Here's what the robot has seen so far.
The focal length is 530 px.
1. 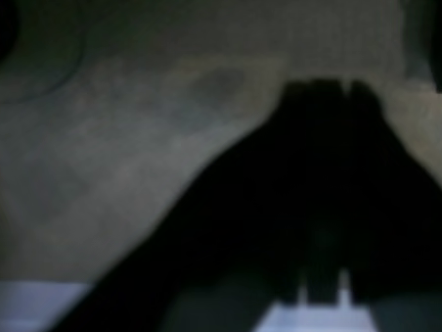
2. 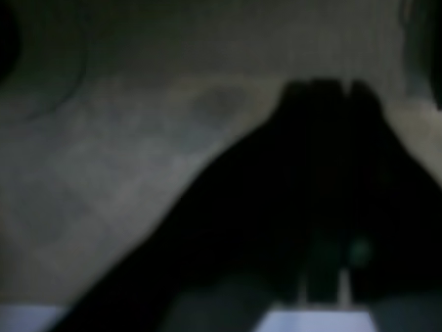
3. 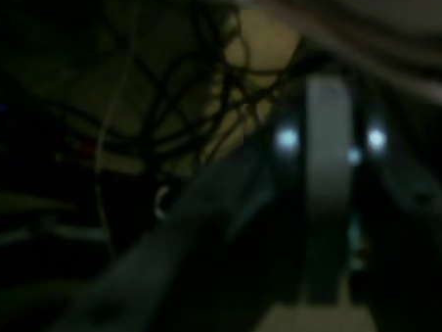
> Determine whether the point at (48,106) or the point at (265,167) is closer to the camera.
The point at (265,167)
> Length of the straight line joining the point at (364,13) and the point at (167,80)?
~80 cm
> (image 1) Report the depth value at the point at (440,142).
~78 cm
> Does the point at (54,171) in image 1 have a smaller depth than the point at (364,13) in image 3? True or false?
False
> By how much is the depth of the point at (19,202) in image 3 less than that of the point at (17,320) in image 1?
20 cm
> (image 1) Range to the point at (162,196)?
~97 cm
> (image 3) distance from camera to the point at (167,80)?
~92 cm
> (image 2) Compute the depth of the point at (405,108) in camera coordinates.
~73 cm
